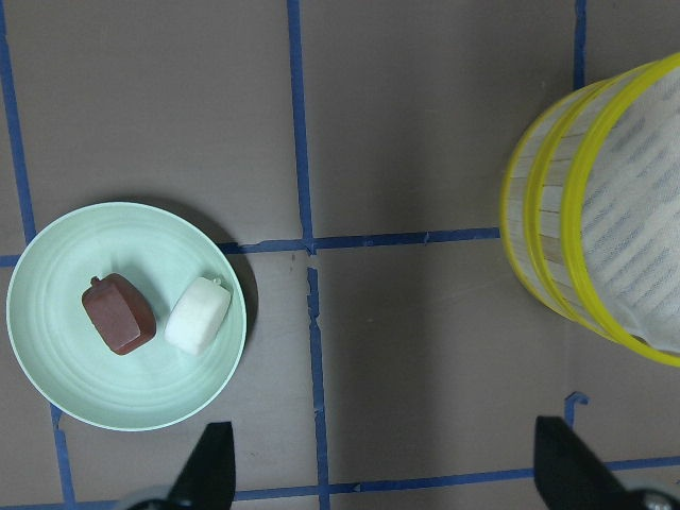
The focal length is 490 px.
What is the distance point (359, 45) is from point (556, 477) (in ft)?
1.237

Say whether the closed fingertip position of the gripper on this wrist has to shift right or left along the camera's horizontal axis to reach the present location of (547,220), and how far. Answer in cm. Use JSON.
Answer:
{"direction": "right", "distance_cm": 13.5}

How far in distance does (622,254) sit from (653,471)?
0.273m

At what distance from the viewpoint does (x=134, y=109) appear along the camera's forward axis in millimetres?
419

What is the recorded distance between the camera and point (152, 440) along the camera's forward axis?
46.3 centimetres

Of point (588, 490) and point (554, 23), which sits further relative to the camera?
point (554, 23)

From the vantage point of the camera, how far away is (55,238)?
1.352 feet

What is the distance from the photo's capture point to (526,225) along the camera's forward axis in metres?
0.385

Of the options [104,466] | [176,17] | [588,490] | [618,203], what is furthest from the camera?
[104,466]

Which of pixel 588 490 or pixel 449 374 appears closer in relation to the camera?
pixel 588 490

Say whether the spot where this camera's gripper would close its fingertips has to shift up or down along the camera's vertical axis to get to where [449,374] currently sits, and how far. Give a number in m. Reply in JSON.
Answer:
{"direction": "down", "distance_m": 0.054}

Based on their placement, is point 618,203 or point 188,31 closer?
point 618,203

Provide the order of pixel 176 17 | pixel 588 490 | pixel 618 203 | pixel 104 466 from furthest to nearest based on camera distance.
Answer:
pixel 104 466, pixel 176 17, pixel 618 203, pixel 588 490

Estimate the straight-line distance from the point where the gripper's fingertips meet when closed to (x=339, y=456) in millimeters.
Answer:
341

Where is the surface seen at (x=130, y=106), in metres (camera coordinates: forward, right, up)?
(0.418, -0.181, 0.128)

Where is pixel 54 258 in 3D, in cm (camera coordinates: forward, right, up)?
(42.1, -24.7, -0.2)

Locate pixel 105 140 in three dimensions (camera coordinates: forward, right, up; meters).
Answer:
(0.422, -0.203, 0.099)

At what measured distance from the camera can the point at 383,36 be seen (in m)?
0.420

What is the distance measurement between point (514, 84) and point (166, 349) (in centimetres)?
38.8

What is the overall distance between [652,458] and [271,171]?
46.7 centimetres

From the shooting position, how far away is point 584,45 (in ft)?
1.404

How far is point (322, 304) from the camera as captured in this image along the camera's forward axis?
0.451 metres

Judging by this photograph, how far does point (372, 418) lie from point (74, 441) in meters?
0.279

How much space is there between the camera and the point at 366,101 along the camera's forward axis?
0.427m

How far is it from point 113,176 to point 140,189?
0.083ft

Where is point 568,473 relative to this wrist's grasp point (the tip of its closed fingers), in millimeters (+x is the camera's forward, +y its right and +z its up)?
(-36, 45, 3)

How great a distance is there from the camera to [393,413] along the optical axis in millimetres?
470
